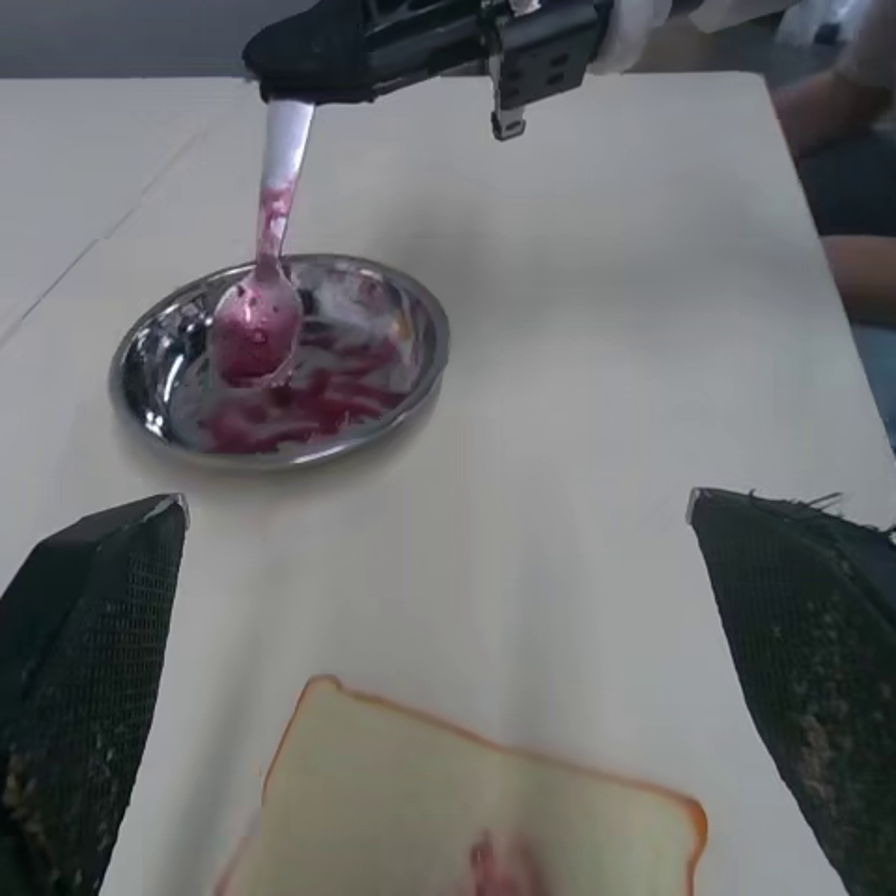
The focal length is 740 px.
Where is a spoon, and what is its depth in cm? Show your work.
Location: (258, 312)
Opposite edges: (245, 387), (293, 101)
Size in pixels = sqrt((293 - 245)^2 + (387 - 101)^2) = 290 px
Physical size ≈ 9.3 cm
Distance = focal length * physical size / size in pixels = 740 * 9.3 / 290 = 23.7 cm
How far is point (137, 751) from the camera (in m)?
0.079
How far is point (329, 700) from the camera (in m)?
0.207
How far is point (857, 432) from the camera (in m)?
0.275
